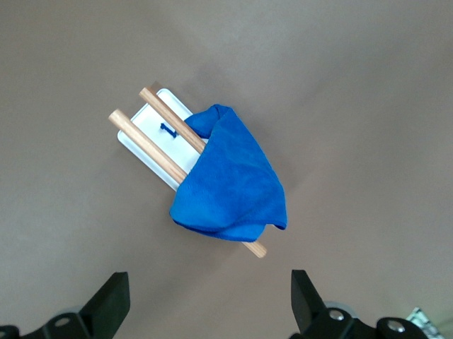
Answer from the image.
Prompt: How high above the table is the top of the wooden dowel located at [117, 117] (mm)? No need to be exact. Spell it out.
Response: One hundred thirty-nine millimetres.

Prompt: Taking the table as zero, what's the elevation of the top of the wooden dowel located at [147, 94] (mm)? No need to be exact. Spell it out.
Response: One hundred thirteen millimetres.

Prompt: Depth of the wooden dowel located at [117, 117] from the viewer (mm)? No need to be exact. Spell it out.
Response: Two hundred seventy-six millimetres.

